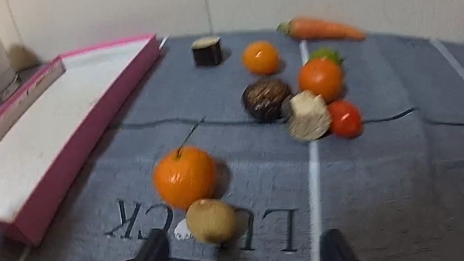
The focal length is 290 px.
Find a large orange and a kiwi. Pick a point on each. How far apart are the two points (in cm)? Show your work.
Large orange: pixel (184, 177), depth ≈ 16.6 cm
Kiwi: pixel (211, 220), depth ≈ 15.1 cm
Offset in the image plane ≈ 2.8 cm
Depth offset = 16.6 - 15.1 = 1.5 cm
Straight-line distance = sqrt(offset in the image plane^2 + depth offset^2) = sqrt(2.8^2 + 1.5^2) = 3.2 cm
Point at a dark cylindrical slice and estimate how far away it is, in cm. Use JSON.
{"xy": [208, 51], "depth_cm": 31.0}
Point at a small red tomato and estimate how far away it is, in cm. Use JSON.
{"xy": [345, 118], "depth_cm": 20.0}
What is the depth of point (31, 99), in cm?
33.5
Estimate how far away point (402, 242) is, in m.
0.144
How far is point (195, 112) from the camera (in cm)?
25.8
